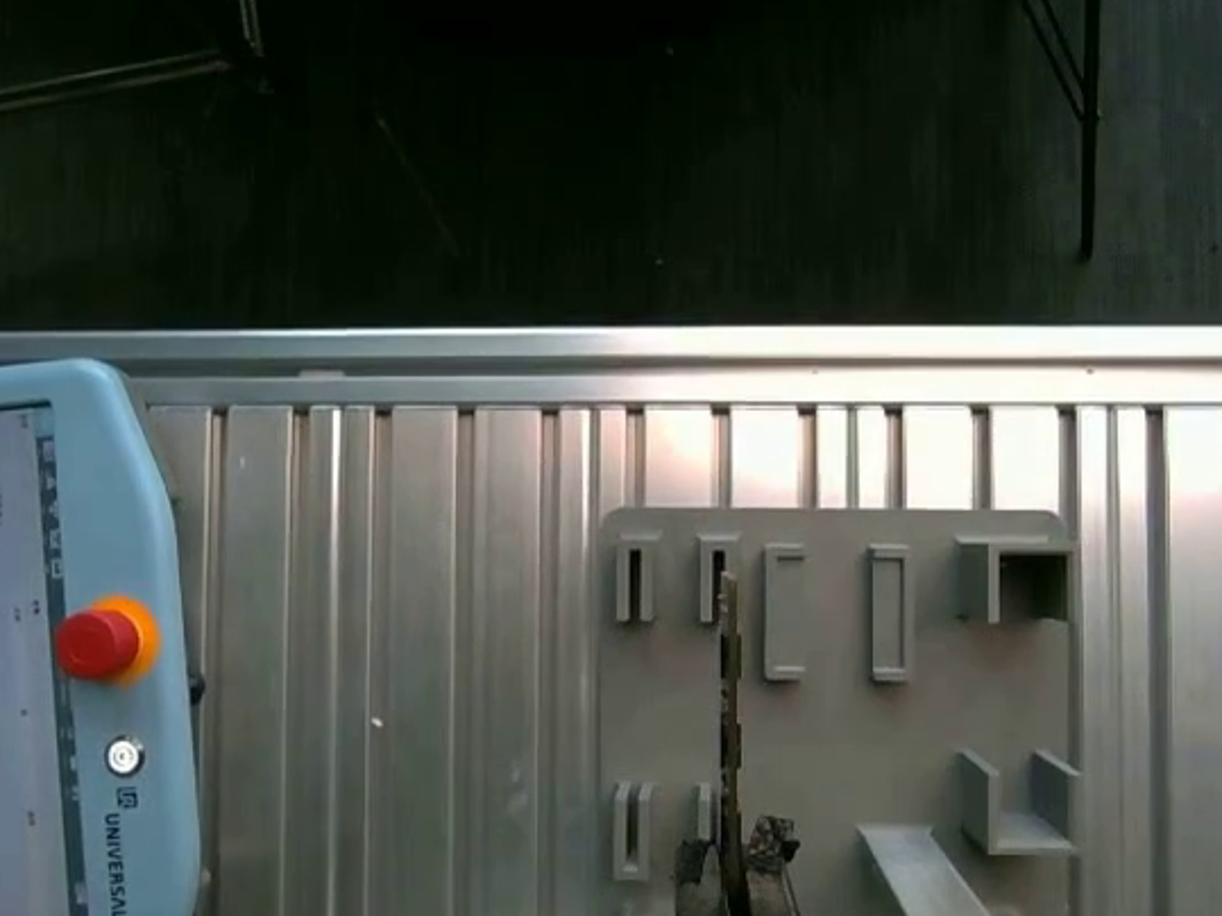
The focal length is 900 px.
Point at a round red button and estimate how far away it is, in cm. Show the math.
Pixel: (96, 640)
Edges: (97, 611), (97, 679)
Span in the image = 679 - 611 = 68 px
Real span ≈ 2.8 cm
Distance = focal length * real span / span in the image = 900 * 2.8 / 68 = 37.1 cm
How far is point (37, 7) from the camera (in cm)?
130.5
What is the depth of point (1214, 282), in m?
1.240
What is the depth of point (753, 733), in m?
0.400
